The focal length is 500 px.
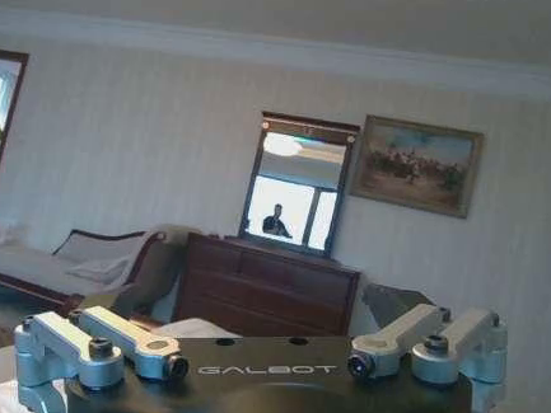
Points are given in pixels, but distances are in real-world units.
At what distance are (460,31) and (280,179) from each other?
154.6 centimetres

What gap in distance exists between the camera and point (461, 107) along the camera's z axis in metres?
3.612

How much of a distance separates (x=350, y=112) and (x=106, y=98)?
6.701 feet

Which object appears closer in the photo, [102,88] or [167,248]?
[167,248]

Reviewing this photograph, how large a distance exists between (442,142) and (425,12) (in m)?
0.959

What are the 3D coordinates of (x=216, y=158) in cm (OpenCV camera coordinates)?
(-46.3, -38.1, 390.2)

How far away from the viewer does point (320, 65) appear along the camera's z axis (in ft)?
12.520

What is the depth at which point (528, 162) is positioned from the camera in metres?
3.508

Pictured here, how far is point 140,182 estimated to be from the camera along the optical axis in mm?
4000

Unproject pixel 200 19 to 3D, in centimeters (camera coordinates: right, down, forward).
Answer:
(-57.9, -144.4, 375.7)

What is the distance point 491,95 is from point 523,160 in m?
0.492

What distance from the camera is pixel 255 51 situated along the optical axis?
3918mm

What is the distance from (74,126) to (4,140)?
2.370ft

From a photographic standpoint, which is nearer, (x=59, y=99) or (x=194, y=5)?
(x=194, y=5)

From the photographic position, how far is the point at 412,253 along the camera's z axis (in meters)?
3.587

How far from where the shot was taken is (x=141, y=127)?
13.254 ft

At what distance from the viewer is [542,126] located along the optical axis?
351.2 centimetres

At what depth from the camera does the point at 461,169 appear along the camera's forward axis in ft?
11.734

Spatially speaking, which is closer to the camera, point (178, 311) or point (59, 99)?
point (178, 311)

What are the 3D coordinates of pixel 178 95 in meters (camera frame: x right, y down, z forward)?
(-0.791, -0.905, 4.002)

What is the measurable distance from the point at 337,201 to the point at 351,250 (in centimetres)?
36.6
